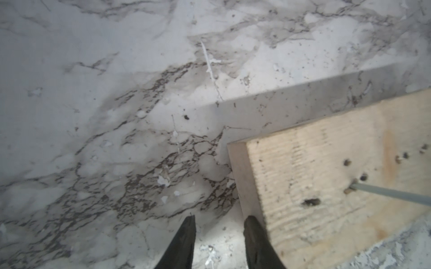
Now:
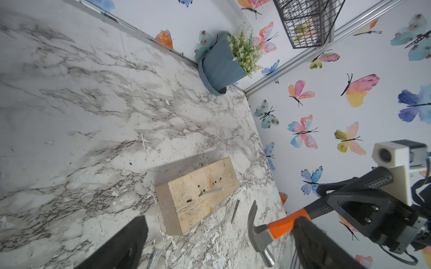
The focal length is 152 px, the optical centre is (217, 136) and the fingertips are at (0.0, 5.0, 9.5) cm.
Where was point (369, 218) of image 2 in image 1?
out of view
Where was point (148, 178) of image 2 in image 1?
[225, 146]
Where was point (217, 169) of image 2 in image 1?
[417, 118]
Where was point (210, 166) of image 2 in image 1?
[392, 105]
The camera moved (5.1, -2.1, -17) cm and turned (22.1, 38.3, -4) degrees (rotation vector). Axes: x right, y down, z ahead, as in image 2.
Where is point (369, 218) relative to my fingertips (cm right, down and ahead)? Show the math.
Match in image 1: out of view, so can't triangulate
Estimated depth ≈ 22.2 cm
Right of the camera ≈ 22.3 cm
Down from the camera ≈ 11.3 cm
Offset = (right, down, depth) - fingertips = (22.3, 11.3, 22.2) - (0.0, 5.0, 9.5) = (22.3, 6.3, 12.7) cm
Between the fingers? no
